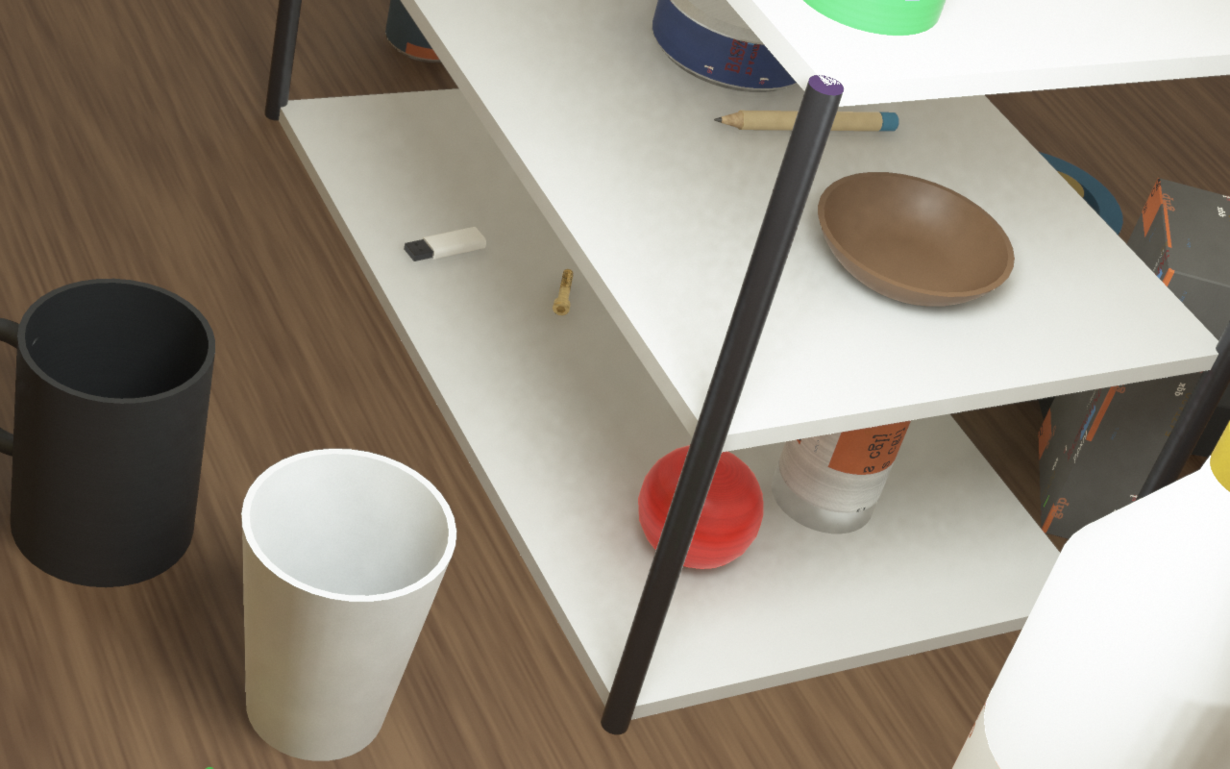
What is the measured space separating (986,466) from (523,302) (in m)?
0.267

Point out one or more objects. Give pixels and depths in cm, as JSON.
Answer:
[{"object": "bowl", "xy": [914, 238], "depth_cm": 94.5}, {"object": "USB stick", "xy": [446, 244], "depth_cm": 113.9}]

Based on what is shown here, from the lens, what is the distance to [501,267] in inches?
45.10

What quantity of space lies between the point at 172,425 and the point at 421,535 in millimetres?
118

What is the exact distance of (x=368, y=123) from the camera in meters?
1.225

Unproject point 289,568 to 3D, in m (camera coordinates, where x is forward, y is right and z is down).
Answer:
(0.875, -0.139, 0.079)

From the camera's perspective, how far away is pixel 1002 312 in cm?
92.2

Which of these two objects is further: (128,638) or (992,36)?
(128,638)

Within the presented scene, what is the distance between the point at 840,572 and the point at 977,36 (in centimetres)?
34.1

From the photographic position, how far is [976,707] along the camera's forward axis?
979mm

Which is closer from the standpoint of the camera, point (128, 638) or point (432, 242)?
point (128, 638)

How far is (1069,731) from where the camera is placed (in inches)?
27.79

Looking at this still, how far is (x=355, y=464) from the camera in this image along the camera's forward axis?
855 mm

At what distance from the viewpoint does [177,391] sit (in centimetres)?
86.1

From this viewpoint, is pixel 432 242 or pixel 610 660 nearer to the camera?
pixel 610 660

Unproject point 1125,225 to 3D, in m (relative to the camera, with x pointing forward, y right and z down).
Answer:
(1.343, 0.335, -0.104)

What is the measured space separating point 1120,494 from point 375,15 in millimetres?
583

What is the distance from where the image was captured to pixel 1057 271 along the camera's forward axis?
3.142ft
